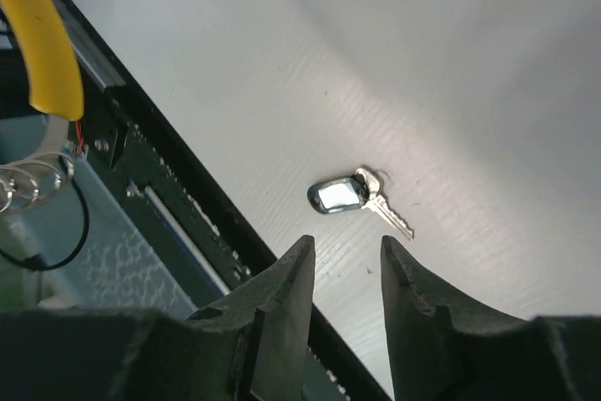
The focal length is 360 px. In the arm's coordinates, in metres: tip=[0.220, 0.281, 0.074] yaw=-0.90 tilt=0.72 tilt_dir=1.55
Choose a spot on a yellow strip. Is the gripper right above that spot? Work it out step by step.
Yellow strip: pixel (39, 39)
Going straight down, the gripper lands at: (417, 185)
Error right in the picture ~ -0.123 m
Error up in the picture ~ 0.076 m
Picture right, in the arm's axes = (cos(yaw), sin(yaw)) = (cos(-0.90), sin(-0.90)) = (0.622, -0.783)
Picture up, in the arm's axes = (-sin(yaw), cos(yaw)) = (0.783, 0.622)
Move = error right * picture right + error up * picture up = -0.123 * (0.622, -0.783) + 0.076 * (0.783, 0.622) = (-0.017, 0.144) m
Target = tip + move = (0.220, 0.281) + (-0.017, 0.144) = (0.203, 0.425) m
Distance to move = sqrt((-0.017)**2 + 0.144**2) = 0.145 m
Lined up (within 0.02 m)? 0.145 >= 0.02, so no
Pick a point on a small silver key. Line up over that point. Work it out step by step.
Small silver key: pixel (376, 204)
Going straight down, the gripper lands at: (417, 185)
Error right in the picture ~ -0.024 m
Error up in the picture ~ -0.018 m
Picture right, in the arm's axes = (cos(yaw), sin(yaw)) = (cos(-0.90), sin(-0.90)) = (0.622, -0.783)
Picture up, in the arm's axes = (-sin(yaw), cos(yaw)) = (0.783, 0.622)
Move = error right * picture right + error up * picture up = -0.024 * (0.622, -0.783) + (-0.018) * (0.783, 0.622) = (-0.029, 0.008) m
Target = tip + move = (0.220, 0.281) + (-0.029, 0.008) = (0.191, 0.289) m
Distance to move = sqrt((-0.029)**2 + 0.008**2) = 0.030 m
Lined up before the move (within 0.02 m)? 0.030 >= 0.02, so no
